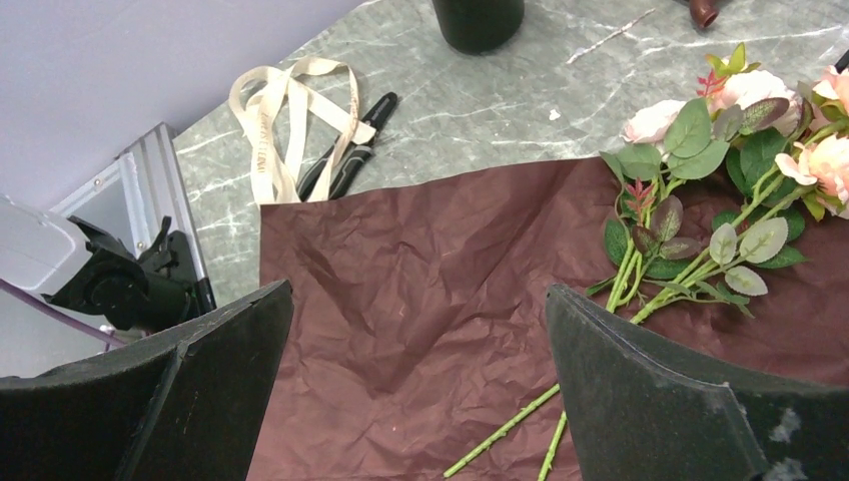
side shift to align with the flower located at <647, 127>: right by 0.18 metres
camera range to the flower located at <647, 127>: 0.36 metres
